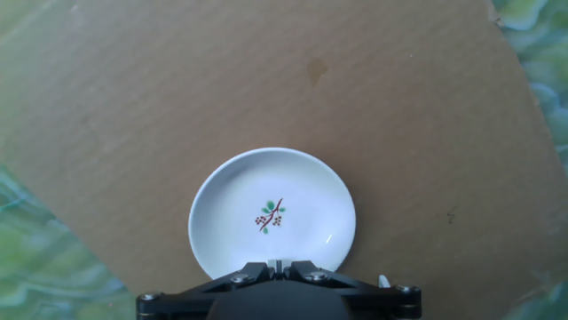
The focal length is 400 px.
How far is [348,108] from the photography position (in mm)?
244

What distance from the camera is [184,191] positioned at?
0.832 ft

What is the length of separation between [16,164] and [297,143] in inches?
6.62

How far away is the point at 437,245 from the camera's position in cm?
28.3

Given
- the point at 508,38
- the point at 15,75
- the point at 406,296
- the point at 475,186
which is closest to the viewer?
the point at 406,296

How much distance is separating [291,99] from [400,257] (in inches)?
5.44

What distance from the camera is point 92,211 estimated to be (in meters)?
0.253

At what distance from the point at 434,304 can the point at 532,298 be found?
79 mm

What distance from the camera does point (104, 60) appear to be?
0.223 meters

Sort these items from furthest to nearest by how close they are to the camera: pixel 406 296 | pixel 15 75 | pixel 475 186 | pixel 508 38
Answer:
pixel 475 186 > pixel 508 38 > pixel 15 75 > pixel 406 296

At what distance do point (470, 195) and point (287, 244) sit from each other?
0.129 meters

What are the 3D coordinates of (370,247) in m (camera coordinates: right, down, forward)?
(0.058, 0.063, 0.279)

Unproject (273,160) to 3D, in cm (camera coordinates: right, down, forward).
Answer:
(-0.7, 0.2, 22.5)

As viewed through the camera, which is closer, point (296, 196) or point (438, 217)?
point (296, 196)

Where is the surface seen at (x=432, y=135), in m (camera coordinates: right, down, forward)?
(0.093, -0.013, 0.255)

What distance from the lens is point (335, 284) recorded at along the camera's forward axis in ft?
0.432

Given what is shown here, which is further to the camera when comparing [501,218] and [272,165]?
[501,218]

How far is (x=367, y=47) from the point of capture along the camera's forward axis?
233 mm

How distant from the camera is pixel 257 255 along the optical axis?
24.5cm

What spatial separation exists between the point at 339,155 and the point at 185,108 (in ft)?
0.323

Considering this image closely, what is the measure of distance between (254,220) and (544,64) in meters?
0.206

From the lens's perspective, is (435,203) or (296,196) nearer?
(296,196)

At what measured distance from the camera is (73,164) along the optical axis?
0.794 ft
